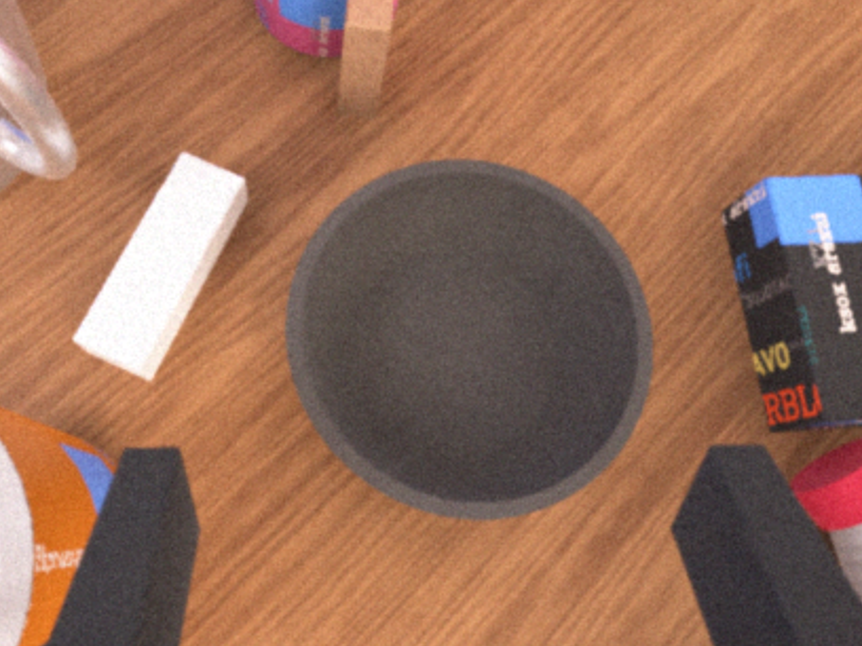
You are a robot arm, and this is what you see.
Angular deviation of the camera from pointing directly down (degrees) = 18 degrees
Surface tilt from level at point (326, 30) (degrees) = 90 degrees
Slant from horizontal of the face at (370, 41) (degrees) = 90 degrees
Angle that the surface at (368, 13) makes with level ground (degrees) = 1 degree
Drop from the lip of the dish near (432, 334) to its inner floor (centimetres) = 3.1 cm
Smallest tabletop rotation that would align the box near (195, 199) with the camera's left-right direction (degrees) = 68 degrees
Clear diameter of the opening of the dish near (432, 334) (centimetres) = 9.6 cm
